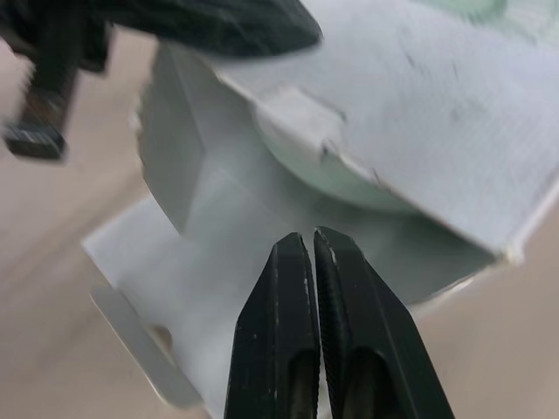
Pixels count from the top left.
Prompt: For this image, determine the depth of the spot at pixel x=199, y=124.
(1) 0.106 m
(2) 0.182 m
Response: (2) 0.182 m

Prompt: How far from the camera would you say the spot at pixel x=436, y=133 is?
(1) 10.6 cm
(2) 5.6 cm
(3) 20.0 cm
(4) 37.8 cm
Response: (1) 10.6 cm

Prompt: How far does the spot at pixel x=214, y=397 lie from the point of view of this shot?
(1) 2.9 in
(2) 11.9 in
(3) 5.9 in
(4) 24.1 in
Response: (3) 5.9 in

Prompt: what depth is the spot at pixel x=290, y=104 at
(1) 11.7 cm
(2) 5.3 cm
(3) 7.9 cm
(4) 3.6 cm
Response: (1) 11.7 cm

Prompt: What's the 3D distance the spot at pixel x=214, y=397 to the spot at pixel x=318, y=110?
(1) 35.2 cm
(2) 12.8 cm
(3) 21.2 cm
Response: (2) 12.8 cm

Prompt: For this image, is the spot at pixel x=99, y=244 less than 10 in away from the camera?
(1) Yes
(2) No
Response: (1) Yes

